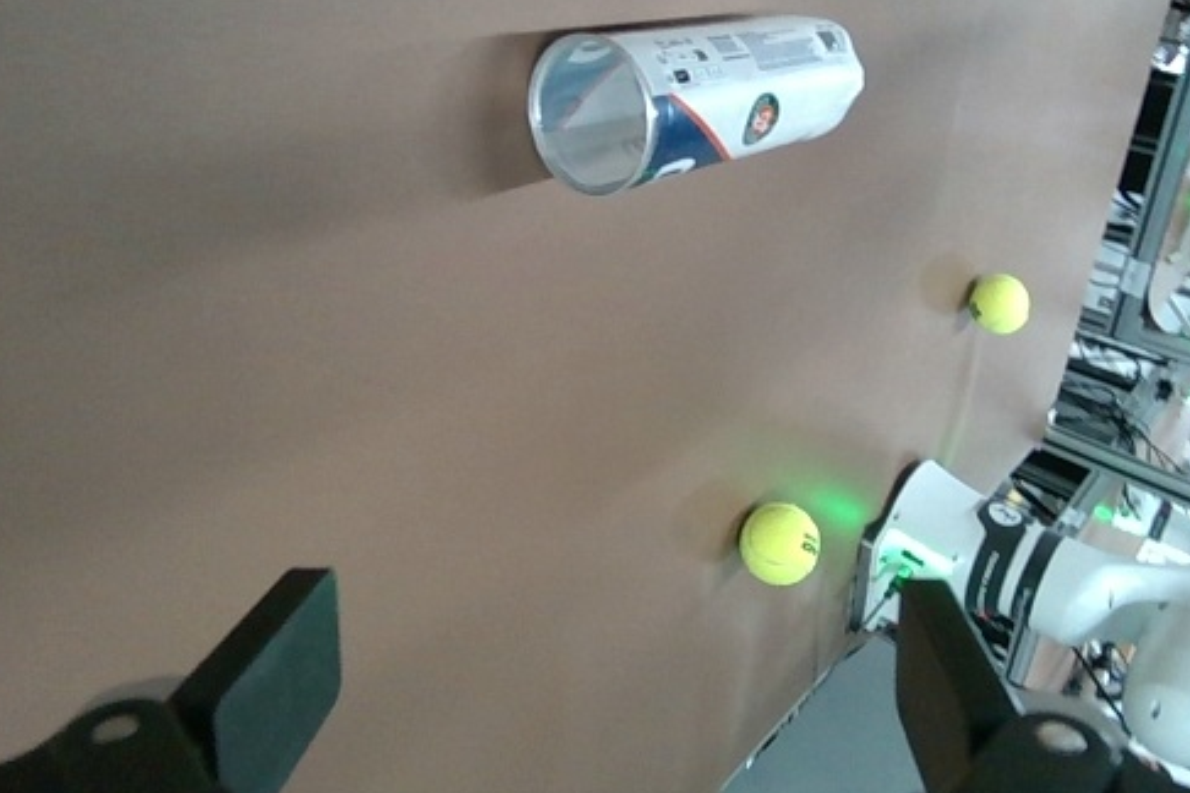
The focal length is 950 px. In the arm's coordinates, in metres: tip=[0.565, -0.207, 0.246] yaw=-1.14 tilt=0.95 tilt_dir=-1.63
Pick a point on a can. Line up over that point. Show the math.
Can: at (635, 108)
Spot straight below the gripper: (51, 251)
Gap right in the picture ≈ 0.221 m
Gap up in the picture ≈ 0.001 m
Picture right, in the arm's axes = (cos(yaw), sin(yaw)) = (cos(-1.14), sin(-1.14)) = (0.418, -0.909)
Picture up, in the arm's axes = (-sin(yaw), cos(yaw)) = (0.909, 0.418)
Move = gap right × picture right + gap up × picture up = 0.221 × (0.418, -0.909) + 0.001 × (0.909, 0.418) = (0.093, -0.200) m
Goal = tip + move = (0.565, -0.207) + (0.093, -0.200) = (0.658, -0.407) m
Distance to move = √(0.093² + (-0.200)²) = 0.221 m
Lined up before the move (within 0.02 m)? 0.221 ≥ 0.02, so no
